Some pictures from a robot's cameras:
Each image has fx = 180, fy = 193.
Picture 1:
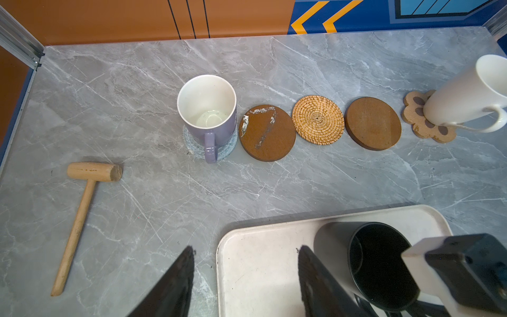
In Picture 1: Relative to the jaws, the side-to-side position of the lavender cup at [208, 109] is 0.075 m to the left.
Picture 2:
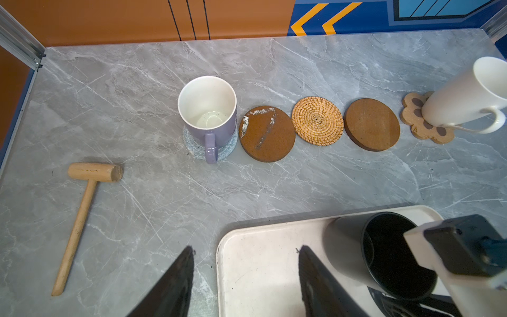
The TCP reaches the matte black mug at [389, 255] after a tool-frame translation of 0.191 m to the right, 0.134 m down and 0.094 m forward.
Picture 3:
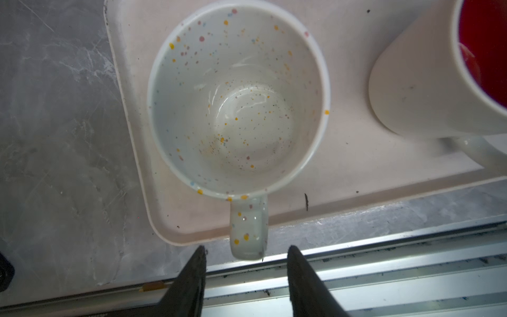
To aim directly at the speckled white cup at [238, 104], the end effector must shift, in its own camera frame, up.
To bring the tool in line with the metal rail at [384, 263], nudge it right.
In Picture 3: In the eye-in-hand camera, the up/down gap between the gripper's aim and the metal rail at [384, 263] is 0.069 m down.
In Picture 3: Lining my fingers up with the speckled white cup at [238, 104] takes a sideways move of 0.009 m to the left.
